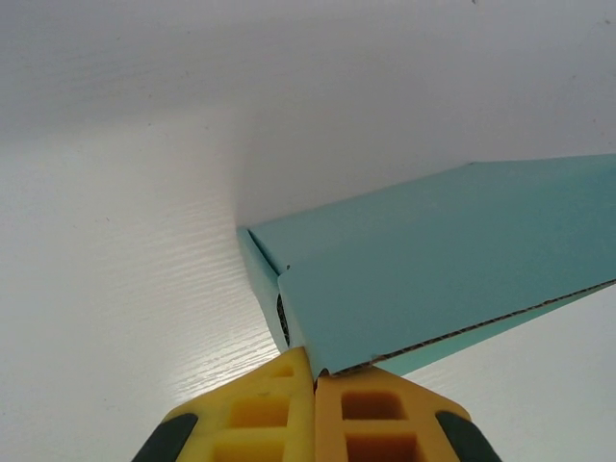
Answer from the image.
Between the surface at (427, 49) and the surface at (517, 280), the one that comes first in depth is the surface at (517, 280).
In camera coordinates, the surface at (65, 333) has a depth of 18.5 cm.
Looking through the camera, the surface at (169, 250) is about 19.2 cm away.
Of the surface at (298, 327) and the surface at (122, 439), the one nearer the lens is the surface at (298, 327).
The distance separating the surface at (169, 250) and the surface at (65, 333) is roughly 6.4 cm.
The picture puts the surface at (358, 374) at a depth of 7.6 cm.
